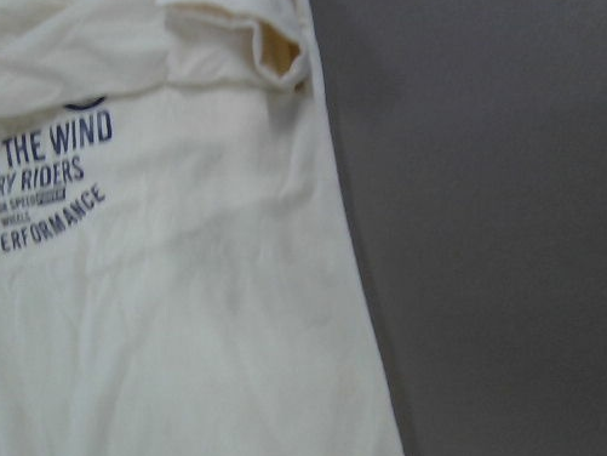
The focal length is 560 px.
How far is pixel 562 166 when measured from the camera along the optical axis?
22.3cm

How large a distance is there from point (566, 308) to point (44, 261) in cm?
25.6

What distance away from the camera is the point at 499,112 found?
0.231 m

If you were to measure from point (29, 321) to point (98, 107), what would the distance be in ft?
0.399

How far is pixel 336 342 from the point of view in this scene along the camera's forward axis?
24.8cm

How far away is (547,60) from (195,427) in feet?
0.742

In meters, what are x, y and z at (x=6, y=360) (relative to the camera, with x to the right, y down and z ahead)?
(-0.164, 0.073, 0.307)

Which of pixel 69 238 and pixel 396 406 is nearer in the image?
pixel 396 406

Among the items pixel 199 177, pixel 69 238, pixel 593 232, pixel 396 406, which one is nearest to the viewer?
pixel 593 232

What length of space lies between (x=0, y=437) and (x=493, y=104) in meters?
0.307

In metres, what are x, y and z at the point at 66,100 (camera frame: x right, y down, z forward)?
(-0.123, -0.066, 0.290)

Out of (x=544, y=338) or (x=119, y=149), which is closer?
(x=544, y=338)

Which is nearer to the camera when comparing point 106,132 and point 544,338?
point 544,338

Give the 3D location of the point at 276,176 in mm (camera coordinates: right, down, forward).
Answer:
(-12, -24, 258)

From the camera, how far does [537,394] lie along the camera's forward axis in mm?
224

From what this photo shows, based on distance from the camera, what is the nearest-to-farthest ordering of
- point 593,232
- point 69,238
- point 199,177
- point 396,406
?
point 593,232 → point 396,406 → point 199,177 → point 69,238

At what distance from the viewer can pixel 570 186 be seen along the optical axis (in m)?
0.222

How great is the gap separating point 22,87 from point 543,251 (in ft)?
0.865

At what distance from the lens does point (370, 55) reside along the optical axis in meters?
0.247

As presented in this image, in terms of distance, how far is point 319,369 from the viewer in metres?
0.251

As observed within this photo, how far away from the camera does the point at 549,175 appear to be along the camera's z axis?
0.737ft

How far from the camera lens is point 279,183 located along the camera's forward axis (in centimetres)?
25.8

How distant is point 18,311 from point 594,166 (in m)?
0.291
